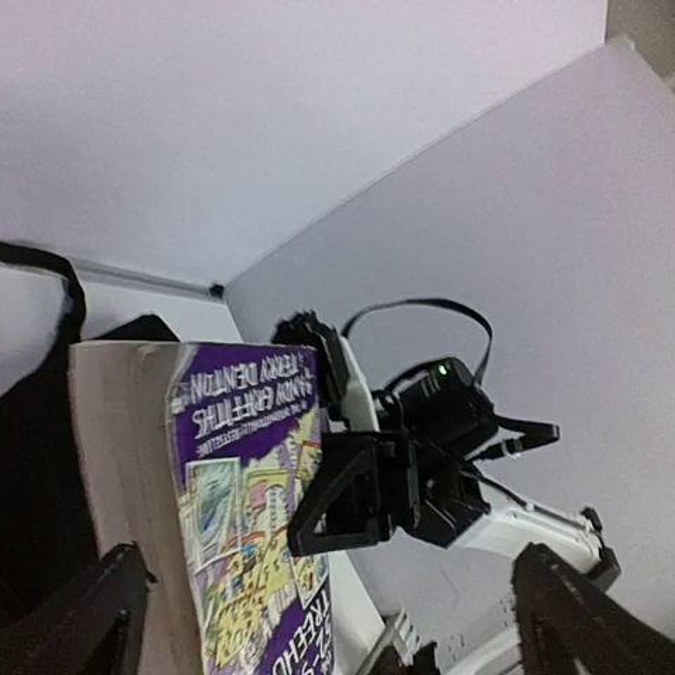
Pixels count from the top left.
Tell me the along-axis distance from the gripper's tips to the bag at (18, 540). Reply in plain English.
12.1 cm from the fingertips.
Is the purple book at (243, 422) sitting left or right of the fingertips? Reply in plain English.
I'd say left.
Does the TCP fall short of the purple book at (243, 422) after 4 cm along its heading?
Yes.
In the image from the wrist camera, what shift lines the gripper up on the bag at (18, 540)? Reply in plain English.
Adjust 23.9 cm to the left and 17.7 cm down.
